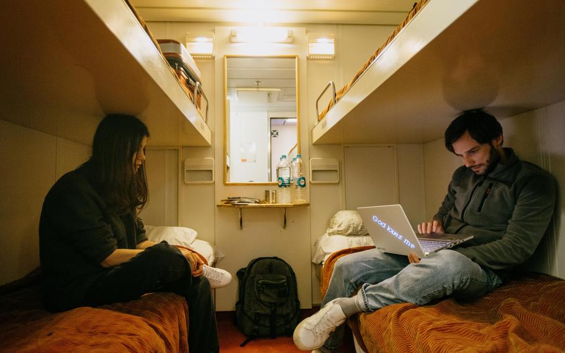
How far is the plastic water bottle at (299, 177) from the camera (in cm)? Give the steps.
Edge pixels: (297, 154), (301, 201)
Actual size ≈ 34.8 cm
Size in pixels = √((301 − 297)² + (201 − 154)²) = 47 px
Focal length ≈ 270 px
Distance = focal length × actual size / size in pixels = 270 × 34.8 / 47 = 199.9 cm
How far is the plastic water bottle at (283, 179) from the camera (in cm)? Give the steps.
Edge pixels: (283, 154), (284, 203)
Actual size ≈ 36.2 cm
Size in pixels = √((284 − 283)² + (203 − 154)²) = 49 px
Distance = focal length × actual size / size in pixels = 270 × 36.2 / 49 = 199.5 cm
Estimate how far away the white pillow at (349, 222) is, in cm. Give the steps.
Edge pixels: (326, 231), (367, 231)
Actual size ≈ 27.4 cm
Size in pixels = 367 − 326 = 41 px
Distance = focal length × actual size / size in pixels = 270 × 27.4 / 41 = 180.4 cm
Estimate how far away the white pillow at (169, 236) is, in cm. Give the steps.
Edge pixels: (145, 228), (197, 235)
Actual size ≈ 33.0 cm
Size in pixels = √((197 − 145)² + (235 − 228)²) = 52 px
Distance = focal length × actual size / size in pixels = 270 × 33.0 / 52 = 171.3 cm
